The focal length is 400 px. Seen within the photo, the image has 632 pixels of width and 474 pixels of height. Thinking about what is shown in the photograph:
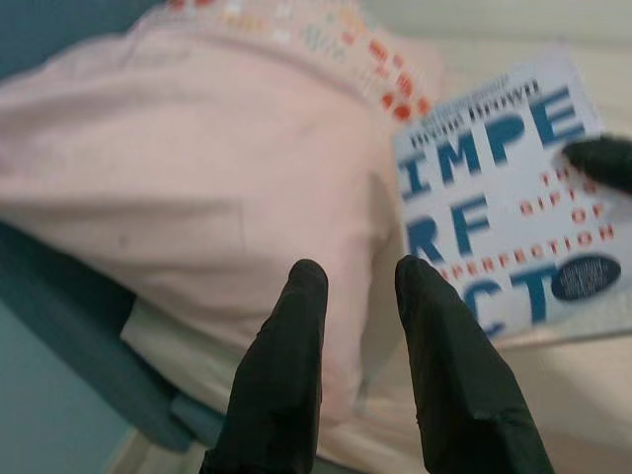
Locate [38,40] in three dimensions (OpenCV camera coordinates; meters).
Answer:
(-0.241, -0.169, 0.345)

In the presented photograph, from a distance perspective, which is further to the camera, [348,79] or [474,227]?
[348,79]

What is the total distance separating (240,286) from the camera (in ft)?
0.965

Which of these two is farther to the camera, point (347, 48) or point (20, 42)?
point (347, 48)

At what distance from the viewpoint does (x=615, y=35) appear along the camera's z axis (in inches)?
32.27

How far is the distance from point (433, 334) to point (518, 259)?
0.203 metres

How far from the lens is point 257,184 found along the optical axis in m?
0.301

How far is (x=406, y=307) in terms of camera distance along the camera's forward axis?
0.295ft

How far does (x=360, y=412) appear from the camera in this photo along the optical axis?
347mm

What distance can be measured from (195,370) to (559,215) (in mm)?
352

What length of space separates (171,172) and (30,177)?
9.0 cm

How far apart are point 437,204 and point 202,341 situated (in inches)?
9.50

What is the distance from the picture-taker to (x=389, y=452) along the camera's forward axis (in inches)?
14.29

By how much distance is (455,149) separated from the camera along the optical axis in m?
0.300

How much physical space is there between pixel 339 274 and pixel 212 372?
17.4 cm

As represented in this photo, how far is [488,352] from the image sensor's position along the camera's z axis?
69 millimetres

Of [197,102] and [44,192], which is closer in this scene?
[44,192]

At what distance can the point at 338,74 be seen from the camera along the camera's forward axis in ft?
1.406

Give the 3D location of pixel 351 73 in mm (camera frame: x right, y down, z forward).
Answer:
(37, -182, 447)

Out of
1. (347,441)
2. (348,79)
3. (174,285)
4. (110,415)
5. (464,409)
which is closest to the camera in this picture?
(464,409)

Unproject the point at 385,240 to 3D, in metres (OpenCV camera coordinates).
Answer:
(0.068, 0.003, 0.404)

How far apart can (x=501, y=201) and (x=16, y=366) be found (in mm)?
539

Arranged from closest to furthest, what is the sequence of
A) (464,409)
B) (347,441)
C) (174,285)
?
(464,409) → (174,285) → (347,441)
